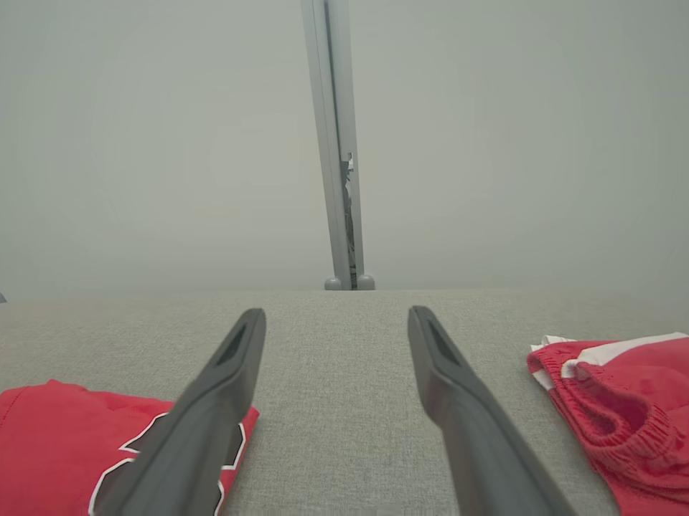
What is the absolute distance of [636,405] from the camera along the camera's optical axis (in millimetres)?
214

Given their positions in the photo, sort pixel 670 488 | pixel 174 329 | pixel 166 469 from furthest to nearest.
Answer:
pixel 174 329 → pixel 670 488 → pixel 166 469

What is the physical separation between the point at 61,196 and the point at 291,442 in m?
0.873

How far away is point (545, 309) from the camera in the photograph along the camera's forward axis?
0.414 metres

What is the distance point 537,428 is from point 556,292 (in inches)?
9.89

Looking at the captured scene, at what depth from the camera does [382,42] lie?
62.3 cm

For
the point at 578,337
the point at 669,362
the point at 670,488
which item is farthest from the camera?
the point at 578,337

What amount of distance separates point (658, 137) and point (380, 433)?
2.341 feet

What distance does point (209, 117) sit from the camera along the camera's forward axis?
69.9cm

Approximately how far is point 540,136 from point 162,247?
0.823 meters

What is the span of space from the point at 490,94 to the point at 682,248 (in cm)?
48.7

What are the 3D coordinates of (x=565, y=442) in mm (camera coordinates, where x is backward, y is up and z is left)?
(-246, -134, -160)

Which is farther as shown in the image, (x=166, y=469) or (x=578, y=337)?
(x=578, y=337)

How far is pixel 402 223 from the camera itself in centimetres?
74.7

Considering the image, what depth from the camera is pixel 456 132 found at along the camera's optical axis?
0.663 m

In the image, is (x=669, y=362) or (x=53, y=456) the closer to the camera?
(x=53, y=456)

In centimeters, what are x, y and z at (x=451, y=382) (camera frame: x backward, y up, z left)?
(-7.7, -2.8, -2.4)

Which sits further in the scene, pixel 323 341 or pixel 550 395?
pixel 323 341

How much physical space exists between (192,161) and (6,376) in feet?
1.663

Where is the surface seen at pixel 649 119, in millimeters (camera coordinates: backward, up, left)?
(-612, 235, -515)

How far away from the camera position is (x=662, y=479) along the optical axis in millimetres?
193

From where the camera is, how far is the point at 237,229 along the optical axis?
786 mm

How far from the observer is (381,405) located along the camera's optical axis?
0.285m
